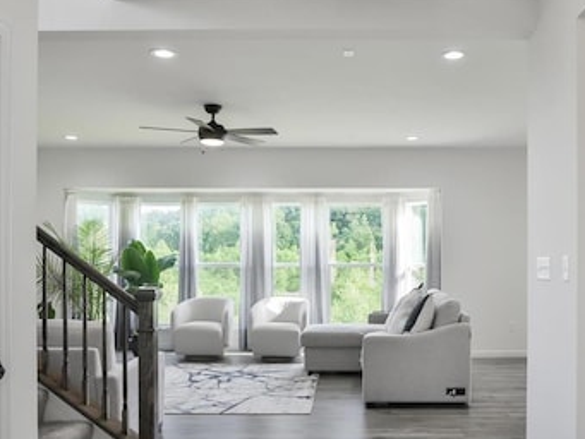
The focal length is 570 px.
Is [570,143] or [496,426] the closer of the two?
[570,143]

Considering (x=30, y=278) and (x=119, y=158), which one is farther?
(x=119, y=158)

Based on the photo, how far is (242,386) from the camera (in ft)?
18.4

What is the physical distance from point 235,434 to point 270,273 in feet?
13.0

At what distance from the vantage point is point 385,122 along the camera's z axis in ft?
19.7

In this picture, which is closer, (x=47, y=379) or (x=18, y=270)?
(x=18, y=270)

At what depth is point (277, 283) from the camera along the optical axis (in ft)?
26.3

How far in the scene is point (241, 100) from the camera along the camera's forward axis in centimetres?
522

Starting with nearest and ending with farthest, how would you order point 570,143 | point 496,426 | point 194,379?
point 570,143
point 496,426
point 194,379

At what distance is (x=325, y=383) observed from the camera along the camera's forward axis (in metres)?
5.76

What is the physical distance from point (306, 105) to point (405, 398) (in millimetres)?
2790

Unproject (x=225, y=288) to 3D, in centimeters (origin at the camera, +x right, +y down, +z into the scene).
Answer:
(-93, 99, 808)

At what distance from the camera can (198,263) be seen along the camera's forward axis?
8102mm

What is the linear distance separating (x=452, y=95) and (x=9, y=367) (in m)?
4.17

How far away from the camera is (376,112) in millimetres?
5589

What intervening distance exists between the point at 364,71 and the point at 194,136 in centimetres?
287

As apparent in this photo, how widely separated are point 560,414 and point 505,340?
491cm

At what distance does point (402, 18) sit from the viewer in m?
3.11

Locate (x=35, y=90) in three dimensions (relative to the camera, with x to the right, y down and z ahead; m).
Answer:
(-0.94, -0.47, 2.16)

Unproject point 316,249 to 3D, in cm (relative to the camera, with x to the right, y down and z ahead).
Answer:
(34, 42, 791)

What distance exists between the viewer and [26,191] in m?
2.08

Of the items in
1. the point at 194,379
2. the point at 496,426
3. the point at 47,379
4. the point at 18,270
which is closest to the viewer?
the point at 18,270

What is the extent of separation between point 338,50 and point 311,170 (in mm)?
3608
